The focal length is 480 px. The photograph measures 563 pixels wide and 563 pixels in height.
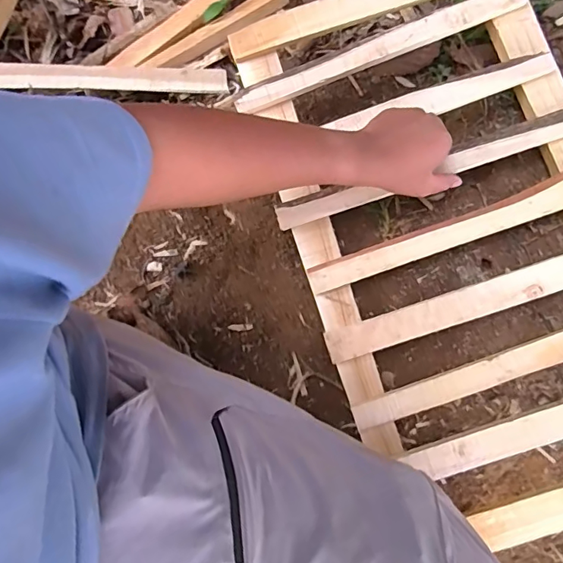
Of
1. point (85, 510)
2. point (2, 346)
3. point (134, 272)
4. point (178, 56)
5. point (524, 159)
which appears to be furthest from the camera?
point (178, 56)

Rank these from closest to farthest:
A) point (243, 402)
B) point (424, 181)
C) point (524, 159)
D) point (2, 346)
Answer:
point (2, 346)
point (243, 402)
point (424, 181)
point (524, 159)

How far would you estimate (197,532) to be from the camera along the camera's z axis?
0.37 meters

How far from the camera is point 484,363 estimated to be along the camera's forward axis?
568mm

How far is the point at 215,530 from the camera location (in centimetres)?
37.3

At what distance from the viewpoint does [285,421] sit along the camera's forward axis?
1.406ft

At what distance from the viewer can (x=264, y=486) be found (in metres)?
0.38

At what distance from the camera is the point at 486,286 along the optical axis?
0.56 meters

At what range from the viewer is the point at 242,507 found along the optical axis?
37.5cm

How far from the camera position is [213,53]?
0.81 m

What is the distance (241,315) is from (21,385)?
0.41 metres

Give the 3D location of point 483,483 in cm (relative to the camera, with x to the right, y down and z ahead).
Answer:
(27.3, 26.8, 65.4)

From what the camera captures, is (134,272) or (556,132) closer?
(556,132)

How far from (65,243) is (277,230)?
38.7 cm

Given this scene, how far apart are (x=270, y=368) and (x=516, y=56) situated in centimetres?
52.5

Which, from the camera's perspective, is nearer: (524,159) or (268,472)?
(268,472)

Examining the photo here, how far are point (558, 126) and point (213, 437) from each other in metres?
0.53

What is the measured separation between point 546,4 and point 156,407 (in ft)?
2.41

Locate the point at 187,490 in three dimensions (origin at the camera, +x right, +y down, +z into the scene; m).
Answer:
(-0.067, 0.150, 0.376)

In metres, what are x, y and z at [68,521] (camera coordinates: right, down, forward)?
(-0.128, 0.144, 0.324)

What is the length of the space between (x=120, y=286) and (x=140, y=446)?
344mm

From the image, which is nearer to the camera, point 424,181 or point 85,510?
point 85,510

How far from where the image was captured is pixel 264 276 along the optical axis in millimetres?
651
